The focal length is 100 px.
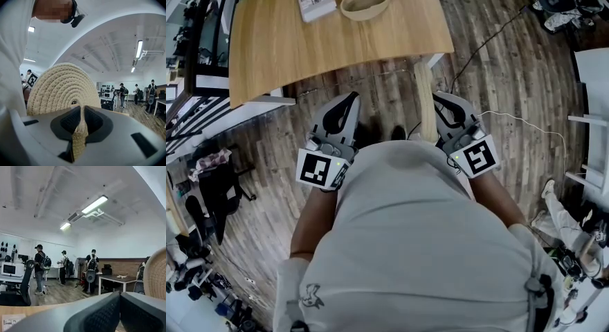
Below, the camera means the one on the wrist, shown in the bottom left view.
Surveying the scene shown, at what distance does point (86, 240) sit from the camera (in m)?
5.767

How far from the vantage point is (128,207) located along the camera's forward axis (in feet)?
9.033

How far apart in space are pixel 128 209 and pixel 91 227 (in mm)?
2560

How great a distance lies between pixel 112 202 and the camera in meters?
2.529

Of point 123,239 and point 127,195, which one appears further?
point 123,239

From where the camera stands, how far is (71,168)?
2.223 meters

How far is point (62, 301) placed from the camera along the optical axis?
9.459 ft

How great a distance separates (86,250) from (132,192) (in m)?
3.852

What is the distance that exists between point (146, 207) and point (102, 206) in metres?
1.559

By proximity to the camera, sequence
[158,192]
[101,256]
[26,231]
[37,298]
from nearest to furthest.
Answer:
[158,192]
[37,298]
[101,256]
[26,231]

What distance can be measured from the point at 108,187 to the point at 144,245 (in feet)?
6.989

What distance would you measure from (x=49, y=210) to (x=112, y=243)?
11.140ft

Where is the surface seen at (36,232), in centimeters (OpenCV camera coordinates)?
(-273.3, -93.4, 581.6)

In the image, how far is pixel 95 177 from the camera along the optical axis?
2332mm

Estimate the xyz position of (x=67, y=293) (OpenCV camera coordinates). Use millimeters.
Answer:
(-628, 1608, 3621)

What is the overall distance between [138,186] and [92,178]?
6.356 feet

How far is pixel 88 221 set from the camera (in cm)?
473.9

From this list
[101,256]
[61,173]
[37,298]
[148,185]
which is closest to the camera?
[148,185]

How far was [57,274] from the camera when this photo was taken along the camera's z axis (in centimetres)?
605.5

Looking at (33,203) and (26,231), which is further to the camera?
(26,231)

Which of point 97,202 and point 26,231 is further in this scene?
point 26,231

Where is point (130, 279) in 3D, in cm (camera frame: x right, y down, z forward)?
(136.1, 94.5, 263.2)

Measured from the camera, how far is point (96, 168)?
80.99 inches
